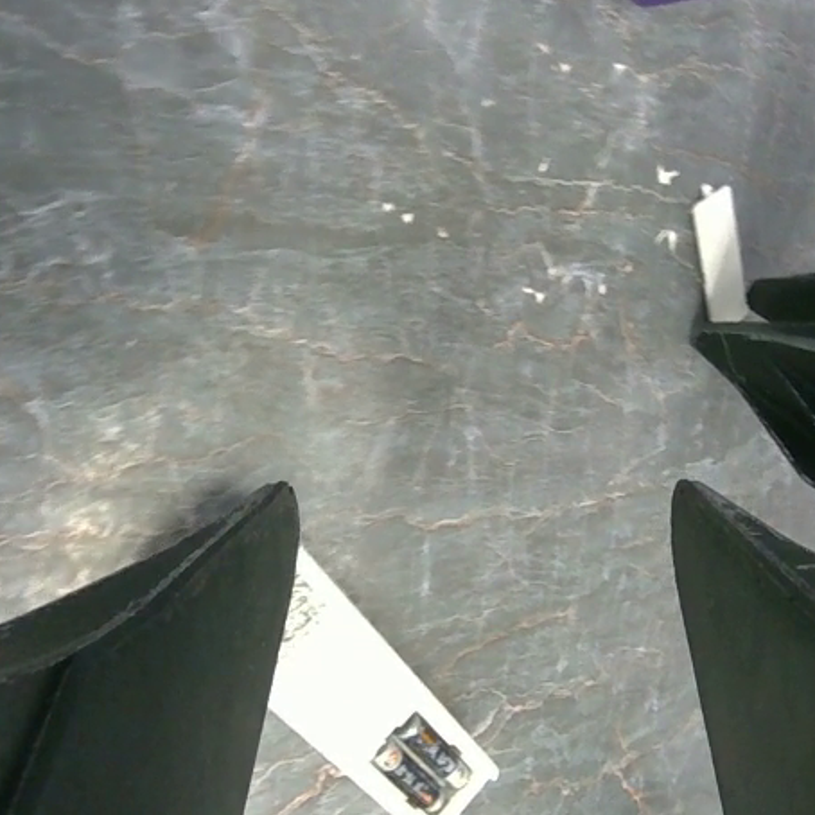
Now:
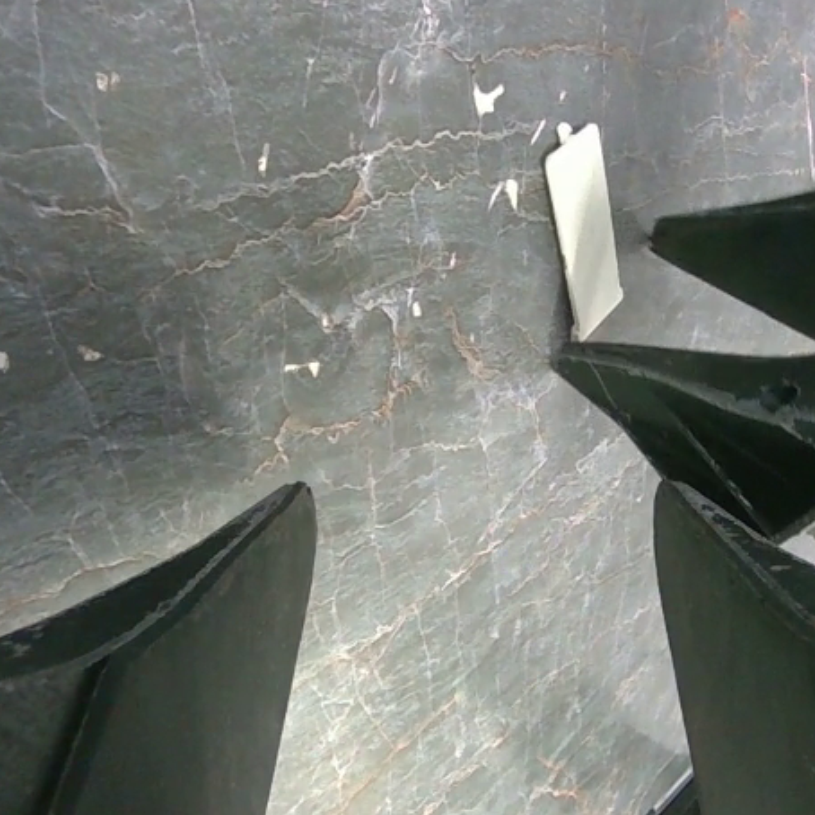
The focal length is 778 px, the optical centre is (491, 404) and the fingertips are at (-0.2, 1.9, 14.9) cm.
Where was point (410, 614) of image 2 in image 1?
[553, 513]
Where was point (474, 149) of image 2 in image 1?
[654, 203]
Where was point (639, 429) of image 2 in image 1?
[750, 389]
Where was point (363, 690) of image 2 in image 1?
[513, 553]
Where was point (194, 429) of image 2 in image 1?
[473, 301]
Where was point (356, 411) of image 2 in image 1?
[555, 338]
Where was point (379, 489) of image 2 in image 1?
[556, 400]
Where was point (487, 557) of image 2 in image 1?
[611, 502]
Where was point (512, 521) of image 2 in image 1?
[633, 483]
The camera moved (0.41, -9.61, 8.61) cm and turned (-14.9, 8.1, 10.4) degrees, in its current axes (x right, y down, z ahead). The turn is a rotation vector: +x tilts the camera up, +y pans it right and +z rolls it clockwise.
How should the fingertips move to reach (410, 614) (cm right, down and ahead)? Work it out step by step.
In image 1: (553, 513)
Lens distortion: small
Without the rotation = (553, 513) rotated by (14.9, -8.1, -10.4) degrees = (443, 307)
Shift in y = 307 − 614 = -307 px
Pixels from centre = 307 − 404 = -97 px
Depth = (focal length × move down − pixels from centre × move ahead) / shift = (778 × (-9.61) − (-97) × 8.61) / (-307) = (-7476.58 − (-835.17)) / (-307) = -6641.41 / (-307) = 21.6 cm
Right of the camera = (x − centre x) × depth / focal length = (410 − 491) × 21.6 / 778 = -2.2 cm
Down from the camera = (y − centre y) × depth / focal length = (614 − 404) × 21.6 / 778 = 5.8 cm
From the fingertips = (right, down, depth) − fingertips = (-2.2, 5.8, 21.6) − (-0.2, 1.9, 14.9) = (-2.0, 3.9, 6.7) cm
Is that point where the fingertips would close? no
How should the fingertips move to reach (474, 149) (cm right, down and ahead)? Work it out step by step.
In image 1: (654, 203)
Lens distortion: small
Without the rotation = (654, 203) rotated by (14.9, -8.1, -10.4) degrees = (492, -47)
Shift in y = -47 − 149 = -196 px
Pixels from centre = -47 − 404 = -451 px
Depth = (focal length × move down − pixels from centre × move ahead) / shift = (778 × (-9.61) − (-451) × 8.61) / (-196) = (-7476.58 − (-3883.11)) / (-196) = -3593.47 / (-196) = 18.3 cm
Right of the camera = (x − centre x) × depth / focal length = (474 − 491) × 18.3 / 778 = -0.4 cm
Down from the camera = (y − centre y) × depth / focal length = (149 − 404) × 18.3 / 778 = -6.0 cm
From the fingertips = (right, down, depth) − fingertips = (-0.4, -6.0, 18.3) − (-0.2, 1.9, 14.9) = (-0.2, -7.9, 3.4) cm
Is that point where the fingertips would close? no
